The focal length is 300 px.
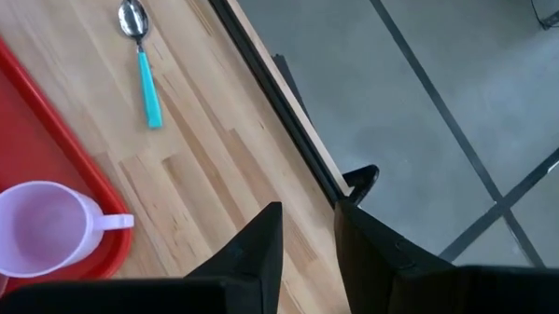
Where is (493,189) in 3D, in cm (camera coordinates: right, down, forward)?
(119.6, 18.3, 168.9)

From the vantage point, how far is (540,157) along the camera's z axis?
186.2 centimetres

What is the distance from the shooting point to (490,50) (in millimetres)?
1956

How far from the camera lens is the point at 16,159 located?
1.159 feet

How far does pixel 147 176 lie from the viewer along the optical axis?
395mm

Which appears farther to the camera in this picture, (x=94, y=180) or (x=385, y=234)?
(x=94, y=180)

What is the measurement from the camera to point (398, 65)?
169.8 cm

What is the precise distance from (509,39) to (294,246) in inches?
93.97

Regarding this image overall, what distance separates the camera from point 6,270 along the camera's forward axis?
257 mm

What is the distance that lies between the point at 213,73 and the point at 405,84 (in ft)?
4.89

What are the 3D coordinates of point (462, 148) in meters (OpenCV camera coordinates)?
(1.022, -0.047, 1.693)

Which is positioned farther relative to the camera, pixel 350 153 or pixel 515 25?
pixel 515 25

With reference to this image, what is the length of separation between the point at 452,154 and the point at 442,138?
0.10 meters

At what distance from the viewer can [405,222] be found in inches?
58.15

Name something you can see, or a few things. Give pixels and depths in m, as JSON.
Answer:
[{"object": "spoon", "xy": [141, 68], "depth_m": 0.415}]

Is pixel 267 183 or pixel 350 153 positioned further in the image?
pixel 350 153

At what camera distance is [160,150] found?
407 mm

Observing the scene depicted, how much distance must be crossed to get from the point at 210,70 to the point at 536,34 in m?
2.63
